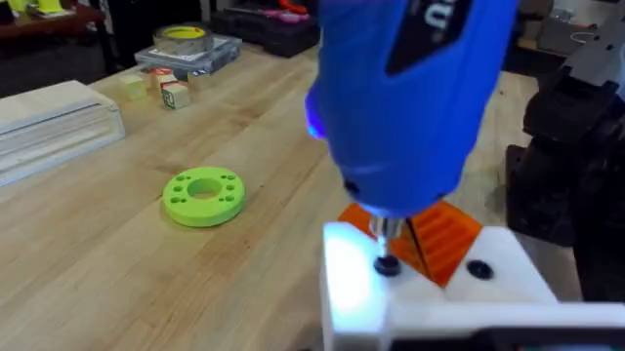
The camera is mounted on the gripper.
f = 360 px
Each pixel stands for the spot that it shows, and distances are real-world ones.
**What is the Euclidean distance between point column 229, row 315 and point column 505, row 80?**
781 millimeters

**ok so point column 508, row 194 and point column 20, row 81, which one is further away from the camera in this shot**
point column 20, row 81

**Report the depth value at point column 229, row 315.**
303 millimeters

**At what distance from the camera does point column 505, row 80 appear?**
794 millimeters

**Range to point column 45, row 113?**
440 millimeters

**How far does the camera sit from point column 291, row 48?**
801 millimeters

